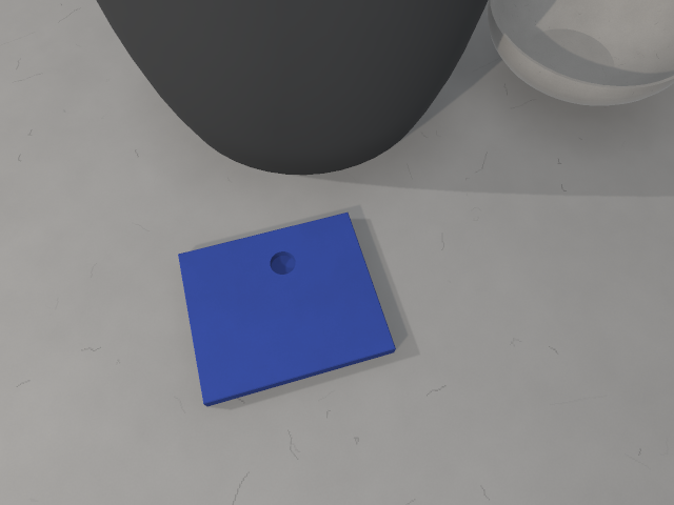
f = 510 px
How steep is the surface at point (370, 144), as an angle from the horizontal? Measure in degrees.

75

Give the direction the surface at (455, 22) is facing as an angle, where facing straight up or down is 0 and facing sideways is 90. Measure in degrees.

87

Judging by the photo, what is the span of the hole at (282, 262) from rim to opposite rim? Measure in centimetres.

1.4

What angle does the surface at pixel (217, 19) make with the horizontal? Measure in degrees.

89

